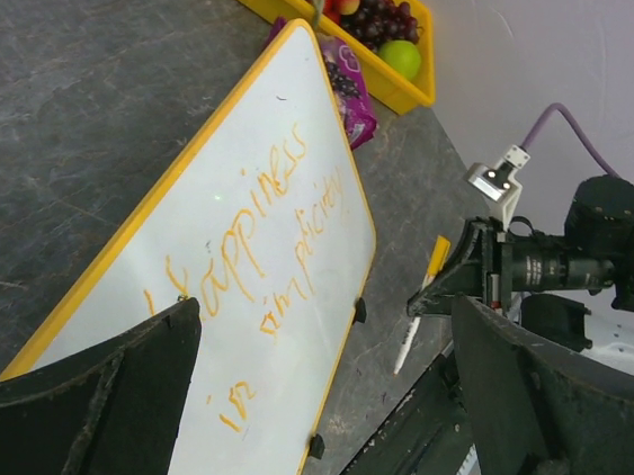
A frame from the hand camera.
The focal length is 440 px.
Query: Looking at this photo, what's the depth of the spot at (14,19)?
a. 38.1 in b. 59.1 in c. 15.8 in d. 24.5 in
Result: c
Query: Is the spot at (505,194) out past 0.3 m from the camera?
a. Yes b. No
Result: a
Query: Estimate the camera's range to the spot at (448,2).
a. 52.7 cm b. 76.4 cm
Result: b
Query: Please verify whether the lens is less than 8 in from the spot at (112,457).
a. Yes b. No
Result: a
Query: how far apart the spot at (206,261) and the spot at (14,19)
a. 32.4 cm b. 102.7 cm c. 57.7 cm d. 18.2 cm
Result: a
